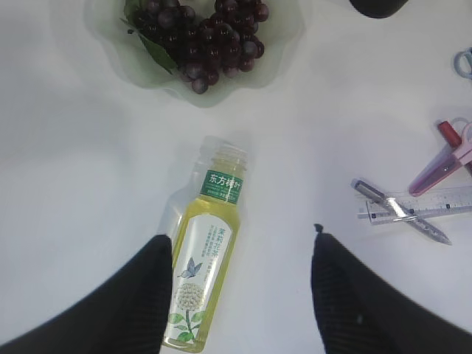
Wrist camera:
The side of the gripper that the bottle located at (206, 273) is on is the left.
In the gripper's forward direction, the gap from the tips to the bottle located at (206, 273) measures 0.186 m.
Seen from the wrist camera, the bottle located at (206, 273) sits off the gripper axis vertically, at 0.149 m down.
